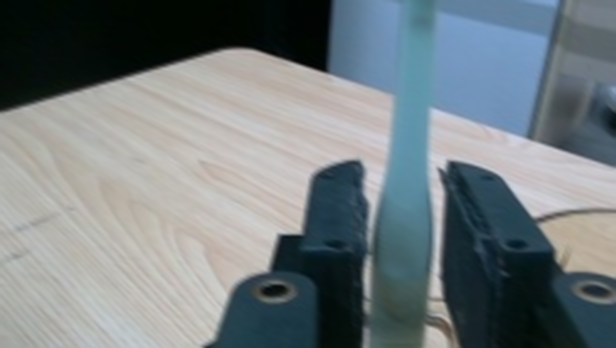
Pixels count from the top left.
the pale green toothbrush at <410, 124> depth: 8.6 cm
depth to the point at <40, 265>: 26.3 cm
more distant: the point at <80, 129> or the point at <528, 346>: the point at <80, 129>
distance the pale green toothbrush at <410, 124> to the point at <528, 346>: 3.8 cm
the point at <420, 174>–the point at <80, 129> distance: 35.3 cm
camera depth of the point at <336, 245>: 7.7 cm
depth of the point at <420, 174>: 8.7 cm
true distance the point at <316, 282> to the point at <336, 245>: 0.6 cm
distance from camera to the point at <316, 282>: 7.6 cm
